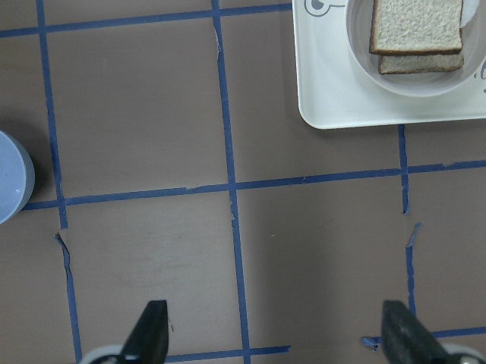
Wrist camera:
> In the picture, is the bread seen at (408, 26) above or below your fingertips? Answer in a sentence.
The bread seen at (408, 26) appears above the fingertips in the picture.
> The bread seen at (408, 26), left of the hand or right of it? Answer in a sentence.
Aligning the TCP with the bread seen at (408, 26) requires a shift to the right.
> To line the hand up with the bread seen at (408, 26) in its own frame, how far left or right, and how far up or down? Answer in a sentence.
To line the gripper up with the bread seen at (408, 26) in its own frame, it should move 7.5in right and 8.7in up.
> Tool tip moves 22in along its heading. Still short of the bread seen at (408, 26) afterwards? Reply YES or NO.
NO
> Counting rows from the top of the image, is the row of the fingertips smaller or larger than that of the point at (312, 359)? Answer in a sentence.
The row number is smaller for the fingertips.
